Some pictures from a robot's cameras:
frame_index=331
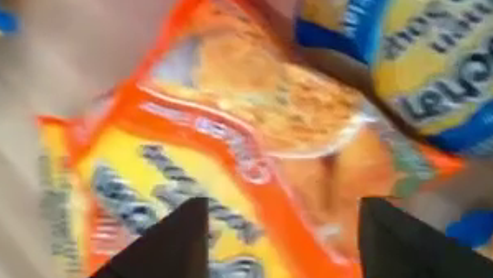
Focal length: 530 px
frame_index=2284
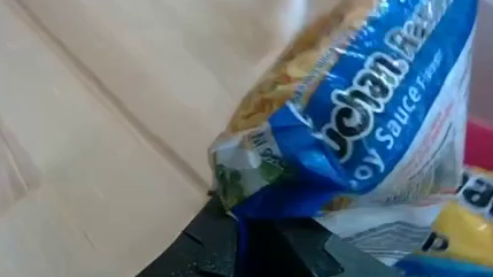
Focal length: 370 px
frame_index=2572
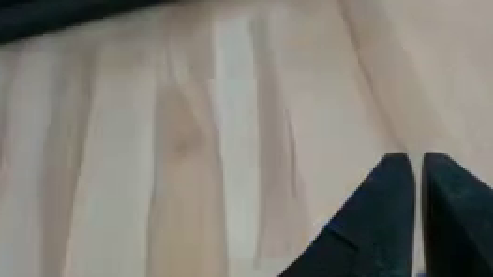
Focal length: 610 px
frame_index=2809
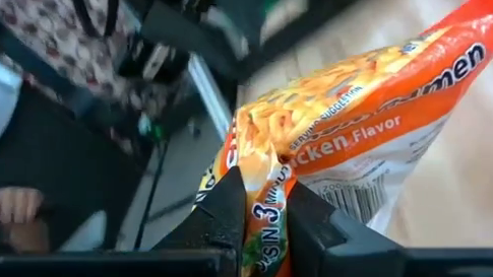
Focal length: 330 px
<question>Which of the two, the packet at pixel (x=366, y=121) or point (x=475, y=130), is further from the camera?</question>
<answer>point (x=475, y=130)</answer>
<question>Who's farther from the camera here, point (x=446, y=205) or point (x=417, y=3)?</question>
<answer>point (x=417, y=3)</answer>
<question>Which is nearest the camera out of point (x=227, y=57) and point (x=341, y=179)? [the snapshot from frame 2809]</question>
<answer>point (x=341, y=179)</answer>
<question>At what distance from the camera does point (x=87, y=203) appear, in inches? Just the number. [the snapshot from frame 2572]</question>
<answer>14.8</answer>
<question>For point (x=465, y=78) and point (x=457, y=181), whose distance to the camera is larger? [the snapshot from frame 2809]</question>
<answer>point (x=457, y=181)</answer>
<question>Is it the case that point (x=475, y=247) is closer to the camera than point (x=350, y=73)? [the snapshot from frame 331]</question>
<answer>Yes.</answer>
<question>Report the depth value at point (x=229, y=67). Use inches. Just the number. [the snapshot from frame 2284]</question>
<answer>9.3</answer>
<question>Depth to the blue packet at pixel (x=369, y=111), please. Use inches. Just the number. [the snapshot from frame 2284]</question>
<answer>3.5</answer>
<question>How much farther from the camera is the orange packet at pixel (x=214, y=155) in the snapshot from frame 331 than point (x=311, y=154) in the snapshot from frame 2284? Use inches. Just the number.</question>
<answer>5.4</answer>
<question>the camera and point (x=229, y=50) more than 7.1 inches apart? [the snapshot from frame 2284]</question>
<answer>Yes.</answer>
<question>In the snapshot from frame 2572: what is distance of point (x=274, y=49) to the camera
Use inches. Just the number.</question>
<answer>17.1</answer>
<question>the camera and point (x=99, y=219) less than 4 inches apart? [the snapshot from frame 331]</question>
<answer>No.</answer>
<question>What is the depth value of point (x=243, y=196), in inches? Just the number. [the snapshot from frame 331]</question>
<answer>8.4</answer>
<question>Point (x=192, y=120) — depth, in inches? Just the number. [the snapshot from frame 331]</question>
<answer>8.8</answer>
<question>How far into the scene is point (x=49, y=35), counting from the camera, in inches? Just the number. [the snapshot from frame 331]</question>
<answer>13.0</answer>
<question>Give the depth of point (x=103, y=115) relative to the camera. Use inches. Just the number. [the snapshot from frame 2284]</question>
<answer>8.3</answer>
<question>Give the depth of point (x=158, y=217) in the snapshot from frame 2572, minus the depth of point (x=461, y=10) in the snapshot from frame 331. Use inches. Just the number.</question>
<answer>7.6</answer>
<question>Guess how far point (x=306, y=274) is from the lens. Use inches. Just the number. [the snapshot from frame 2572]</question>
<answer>2.6</answer>
